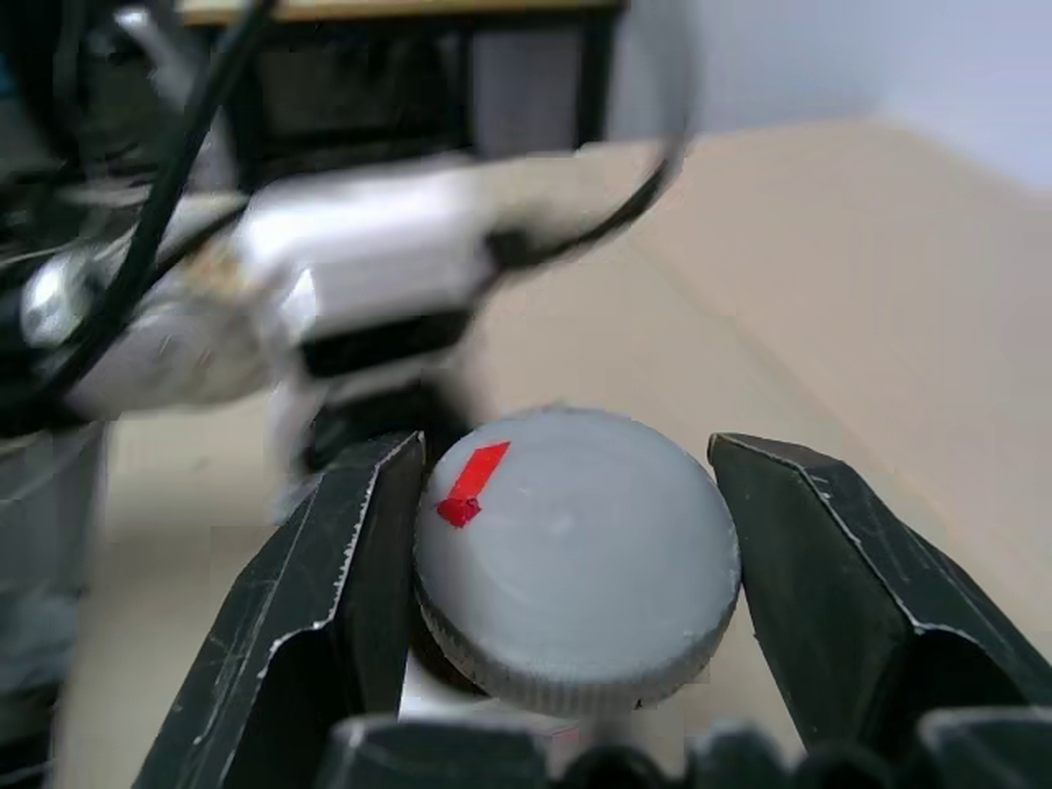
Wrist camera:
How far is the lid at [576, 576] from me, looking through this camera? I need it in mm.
82 millimeters
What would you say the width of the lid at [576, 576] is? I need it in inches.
1.7 inches
